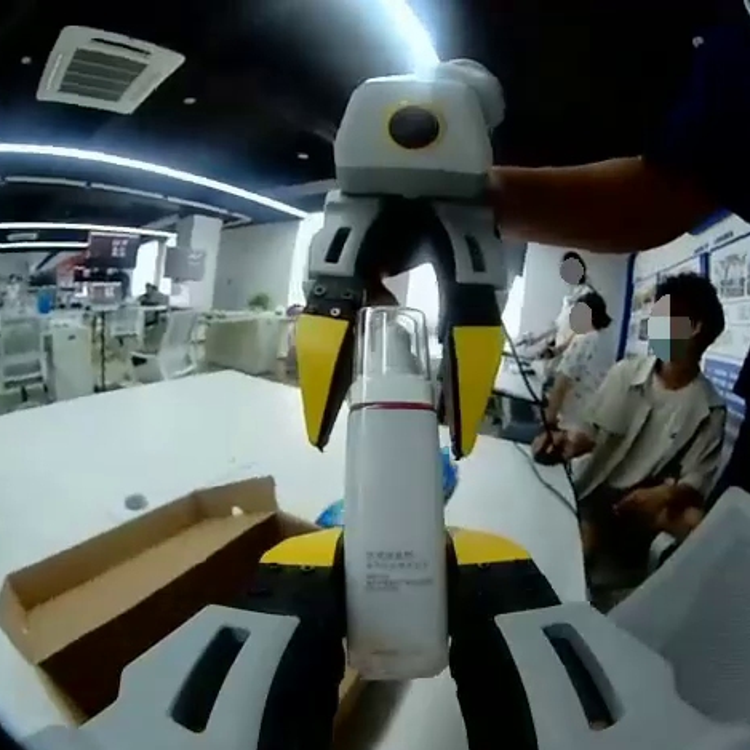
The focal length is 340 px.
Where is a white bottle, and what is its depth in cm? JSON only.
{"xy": [394, 534], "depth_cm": 8.5}
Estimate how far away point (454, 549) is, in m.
0.092
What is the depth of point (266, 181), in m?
3.991
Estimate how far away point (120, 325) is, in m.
3.509
